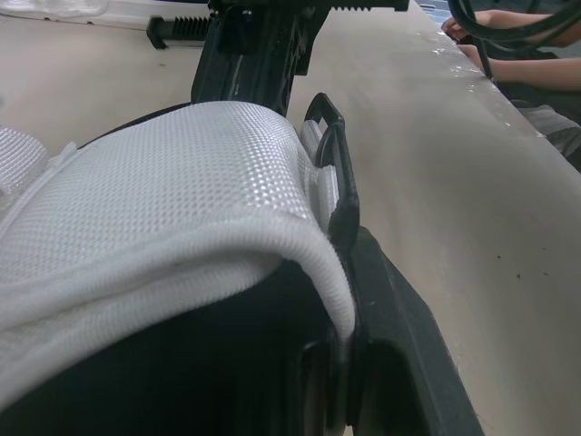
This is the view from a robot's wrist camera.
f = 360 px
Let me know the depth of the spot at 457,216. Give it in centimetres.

The spot at 457,216 sits about 15.5cm away.

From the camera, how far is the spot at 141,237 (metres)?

Approximately 0.055m.

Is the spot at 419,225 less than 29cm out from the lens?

Yep.

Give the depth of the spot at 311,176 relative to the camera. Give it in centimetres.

Maybe 7.7cm.

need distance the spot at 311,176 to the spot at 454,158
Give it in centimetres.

I'd say 14.0cm.

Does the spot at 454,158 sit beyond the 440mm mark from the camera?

Nope.

